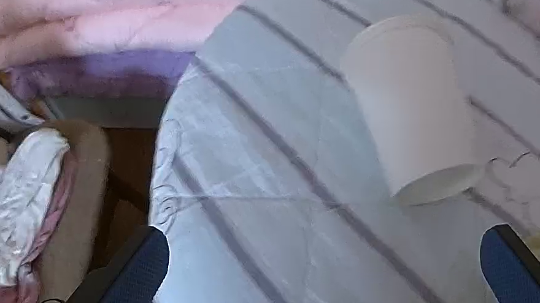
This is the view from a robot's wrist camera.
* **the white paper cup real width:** 5.5 centimeters
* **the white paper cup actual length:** 10.7 centimeters
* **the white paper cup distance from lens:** 20.0 centimeters
